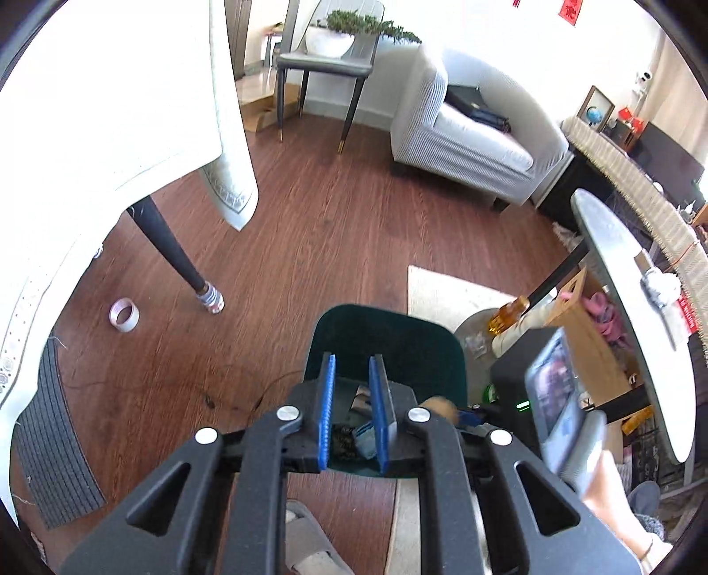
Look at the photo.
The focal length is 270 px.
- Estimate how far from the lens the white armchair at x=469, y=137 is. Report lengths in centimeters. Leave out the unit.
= 82.7
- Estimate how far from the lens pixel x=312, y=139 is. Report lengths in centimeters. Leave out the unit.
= 115.9
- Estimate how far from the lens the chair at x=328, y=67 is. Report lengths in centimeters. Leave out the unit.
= 79.4
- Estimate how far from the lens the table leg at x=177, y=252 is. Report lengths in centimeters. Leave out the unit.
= 40.7
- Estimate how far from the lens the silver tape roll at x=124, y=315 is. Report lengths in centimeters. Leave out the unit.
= 51.6
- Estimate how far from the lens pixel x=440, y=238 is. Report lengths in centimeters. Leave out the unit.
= 93.6
